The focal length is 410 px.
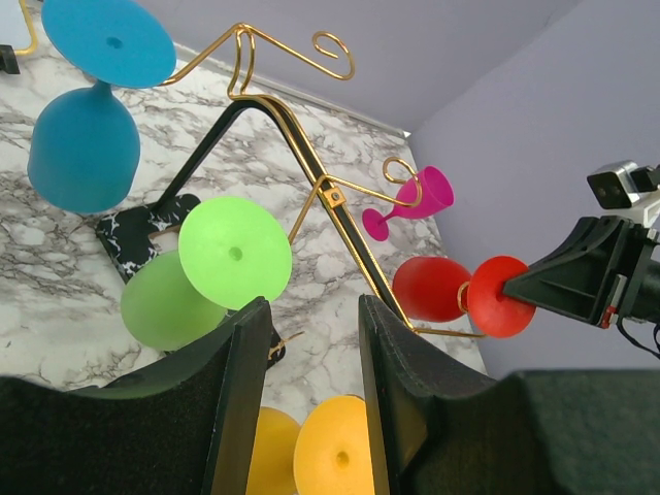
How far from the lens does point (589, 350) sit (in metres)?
0.771

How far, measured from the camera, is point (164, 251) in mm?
521

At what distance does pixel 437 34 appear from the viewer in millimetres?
812

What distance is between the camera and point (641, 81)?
727mm

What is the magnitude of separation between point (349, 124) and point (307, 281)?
439 mm

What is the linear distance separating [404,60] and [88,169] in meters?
0.731

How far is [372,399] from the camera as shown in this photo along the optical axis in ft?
0.342

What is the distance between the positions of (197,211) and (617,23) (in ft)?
2.966

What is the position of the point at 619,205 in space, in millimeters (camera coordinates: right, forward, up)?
(279, 391, 46)

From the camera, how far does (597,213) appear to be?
0.771 m

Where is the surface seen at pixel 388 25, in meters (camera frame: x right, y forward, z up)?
(0.103, 0.762, 0.432)

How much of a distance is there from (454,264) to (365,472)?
25.7cm

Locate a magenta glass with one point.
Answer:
[410,200]

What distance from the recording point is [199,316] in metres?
0.305

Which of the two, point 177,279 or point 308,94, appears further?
point 308,94

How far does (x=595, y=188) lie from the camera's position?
40.6 cm

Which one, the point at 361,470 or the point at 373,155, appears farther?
the point at 373,155

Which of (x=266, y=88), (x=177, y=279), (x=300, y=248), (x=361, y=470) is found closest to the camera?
(x=361, y=470)
